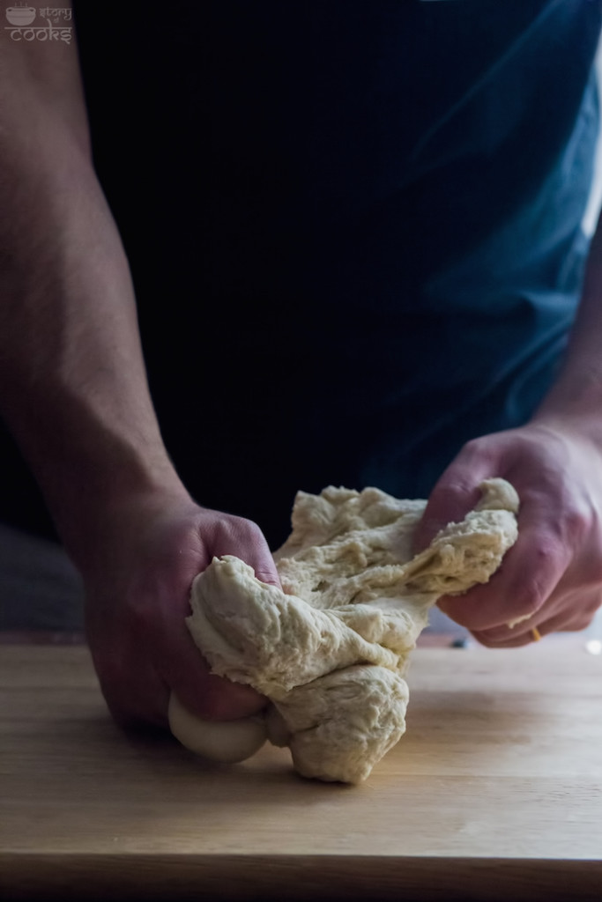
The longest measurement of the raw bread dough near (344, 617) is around 200 mm.
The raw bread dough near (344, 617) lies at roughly 729 mm from the camera.
